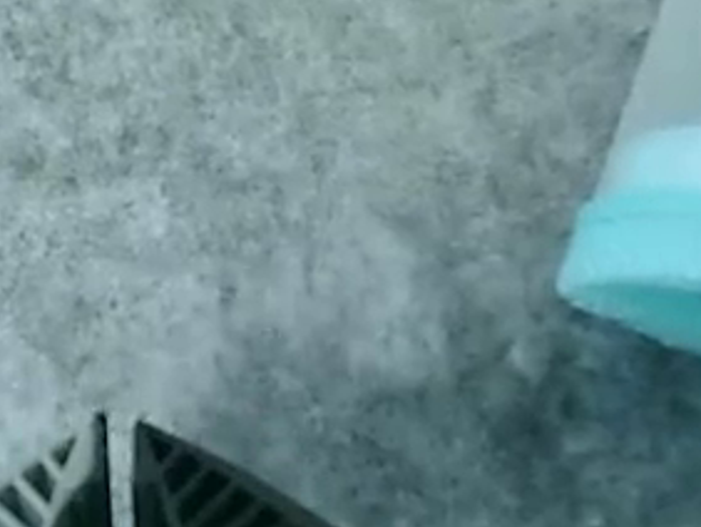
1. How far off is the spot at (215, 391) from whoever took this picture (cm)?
15.8 cm.
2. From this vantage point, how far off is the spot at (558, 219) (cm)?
15.6 cm.
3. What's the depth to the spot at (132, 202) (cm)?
16.4 cm.
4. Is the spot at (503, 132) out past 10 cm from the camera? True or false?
True.
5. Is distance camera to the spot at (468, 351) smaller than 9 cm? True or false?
False.
